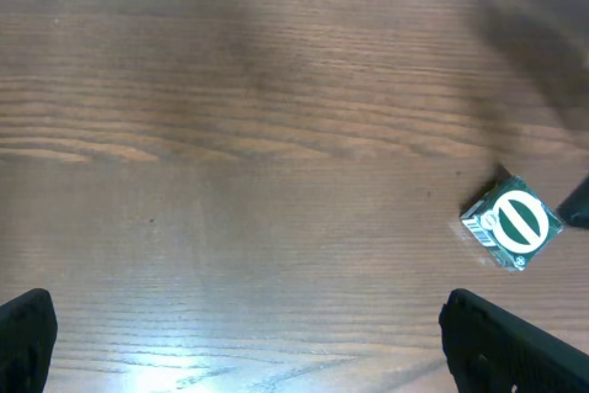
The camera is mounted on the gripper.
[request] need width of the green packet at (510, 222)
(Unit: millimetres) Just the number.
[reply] 68
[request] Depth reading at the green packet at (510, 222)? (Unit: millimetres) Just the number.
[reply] 362
